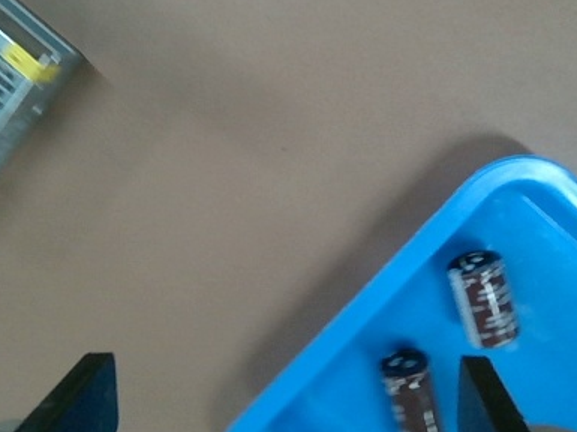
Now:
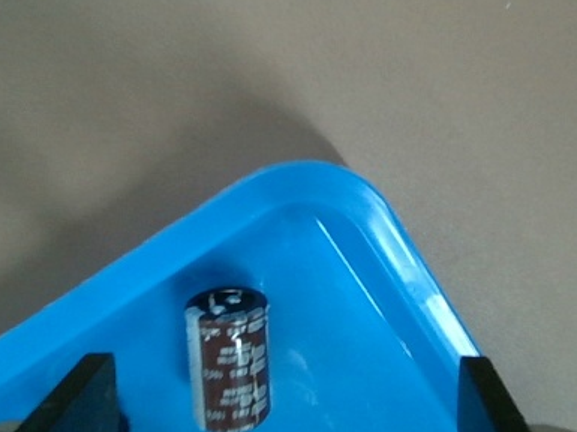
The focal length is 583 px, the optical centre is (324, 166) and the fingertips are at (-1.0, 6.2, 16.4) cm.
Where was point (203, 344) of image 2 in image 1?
[466, 290]
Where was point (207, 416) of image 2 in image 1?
[480, 337]
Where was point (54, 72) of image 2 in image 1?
[328, 144]
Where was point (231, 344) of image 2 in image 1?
[484, 287]
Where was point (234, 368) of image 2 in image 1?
[490, 302]
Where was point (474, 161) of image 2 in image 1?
out of view
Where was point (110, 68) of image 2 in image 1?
[360, 131]
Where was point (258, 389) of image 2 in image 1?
[509, 314]
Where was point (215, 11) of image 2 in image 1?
[416, 76]
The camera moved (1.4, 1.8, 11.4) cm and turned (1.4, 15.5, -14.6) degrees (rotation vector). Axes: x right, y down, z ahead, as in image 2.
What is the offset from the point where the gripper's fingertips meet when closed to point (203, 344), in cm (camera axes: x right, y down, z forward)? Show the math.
In image 1: (466, 290)
Lens distortion: small
Corrected for the turn = (466, 290) rotated by (-1.4, -15.5, 14.6) degrees = (271, 314)
Parallax in x = 271 - 203 = 68 px
Pixels from centre = 271 - 324 = -53 px
Depth = (focal length × move right - pixels from centre × move ahead) / parallax = (583 × 1.4 - (-53) × 11.4) / 68 = (816.2 - (-604.2)) / 68 = 1420.4 / 68 = 20.9 cm
Right of the camera = (x - centre x) × depth / focal length = (203 - 324) × 20.9 / 583 = -4.3 cm
Down from the camera = (y - centre y) × depth / focal length = (344 - 166) × 20.9 / 583 = 6.4 cm
From the fingertips = (right, down, depth) - fingertips = (-4.3, 6.4, 20.9) - (-1.0, 6.2, 16.4) = (-3.3, 0.2, 4.5) cm
Between the fingers? no
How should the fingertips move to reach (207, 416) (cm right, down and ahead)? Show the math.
In image 1: (480, 337)
Lens distortion: small
Corrected for the turn = (480, 337) rotated by (-1.4, -15.5, 14.6) degrees = (272, 362)
Parallax in x = 272 - 207 = 65 px
Pixels from centre = 272 - 324 = -52 px
Depth = (focal length × move right - pixels from centre × move ahead) / parallax = (583 × 1.4 - (-52) × 11.4) / 65 = (816.2 - (-592.8)) / 65 = 1409 / 65 = 21.7 cm
Right of the camera = (x - centre x) × depth / focal length = (207 - 324) × 21.7 / 583 = -4.4 cm
Down from the camera = (y - centre y) × depth / focal length = (416 - 166) × 21.7 / 583 = 9.3 cm
From the fingertips = (right, down, depth) - fingertips = (-4.4, 9.3, 21.7) - (-1.0, 6.2, 16.4) = (-3.4, 3.1, 5.3) cm
Between the fingers? no
